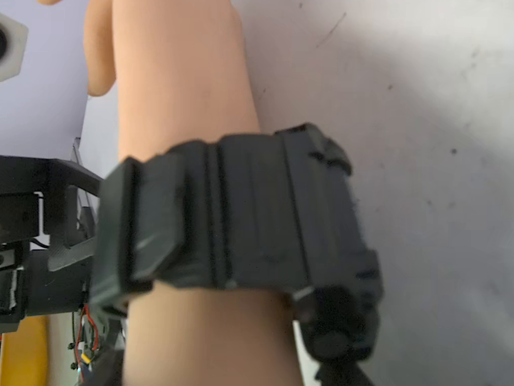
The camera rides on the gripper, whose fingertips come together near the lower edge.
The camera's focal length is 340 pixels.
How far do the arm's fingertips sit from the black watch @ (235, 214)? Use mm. About 50 mm from the black watch @ (235, 214).
